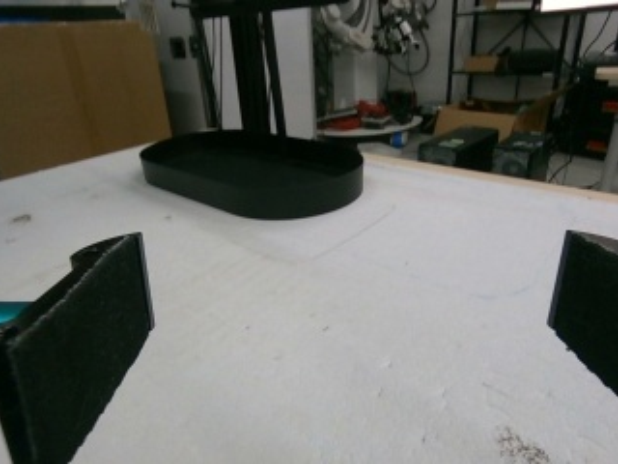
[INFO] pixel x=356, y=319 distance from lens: 24.1 cm
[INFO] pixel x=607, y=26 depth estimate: 240.7 cm
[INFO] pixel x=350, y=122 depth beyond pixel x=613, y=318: 277.3 cm
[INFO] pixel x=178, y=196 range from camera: 44.0 cm
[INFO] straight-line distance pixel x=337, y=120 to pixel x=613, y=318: 286.8 cm
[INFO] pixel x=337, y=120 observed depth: 283.8 cm
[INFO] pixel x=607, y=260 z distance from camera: 7.9 cm
